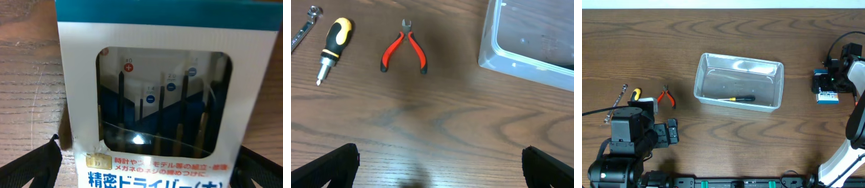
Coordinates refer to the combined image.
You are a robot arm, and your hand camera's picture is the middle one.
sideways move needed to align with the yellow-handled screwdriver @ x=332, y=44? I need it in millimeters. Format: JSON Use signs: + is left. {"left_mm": 176}
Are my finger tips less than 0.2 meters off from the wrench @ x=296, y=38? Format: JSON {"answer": false}
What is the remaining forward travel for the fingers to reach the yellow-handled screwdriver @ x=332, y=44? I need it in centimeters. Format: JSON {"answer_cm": 21.0}
